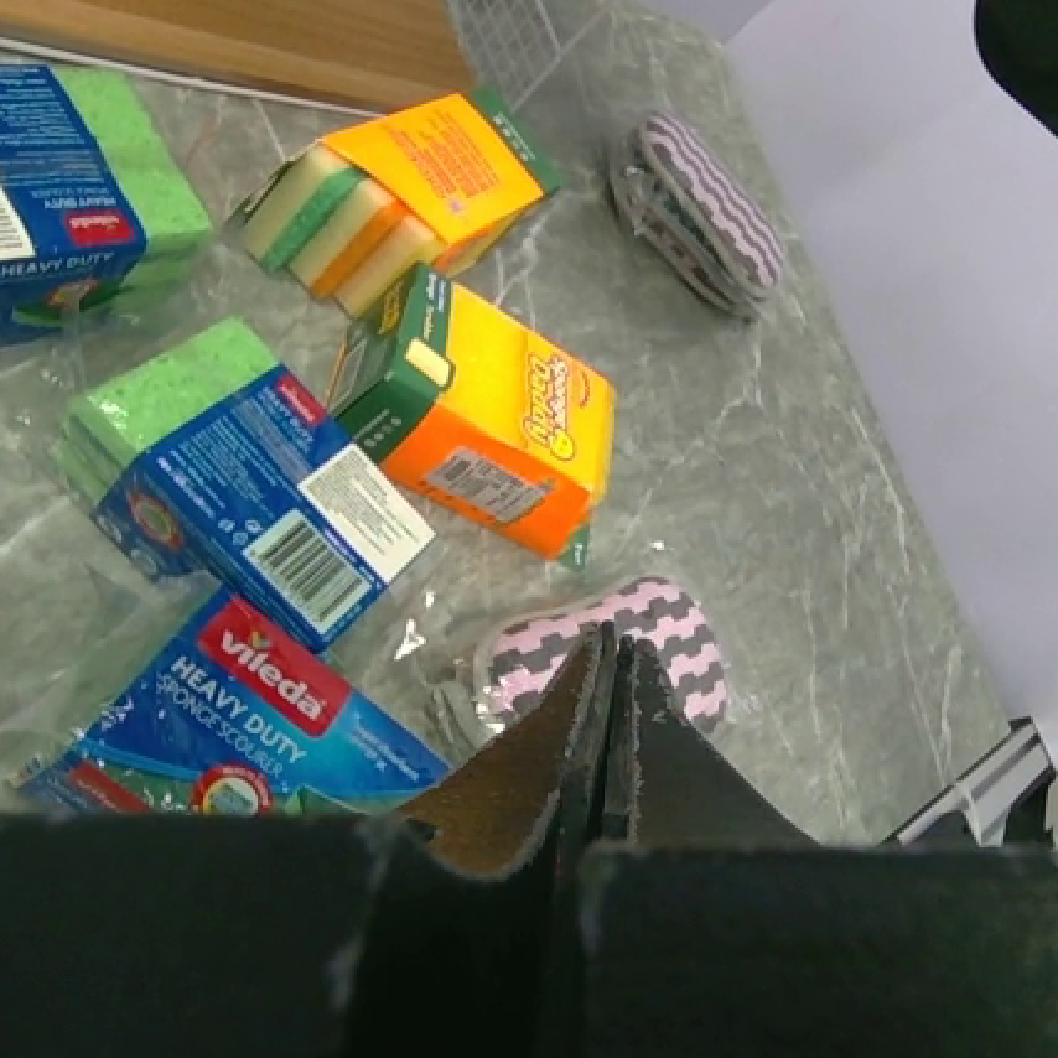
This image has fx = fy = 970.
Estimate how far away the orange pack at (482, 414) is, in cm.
45.7
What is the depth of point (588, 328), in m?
0.620
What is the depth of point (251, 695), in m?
0.313
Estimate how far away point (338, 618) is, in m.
0.349
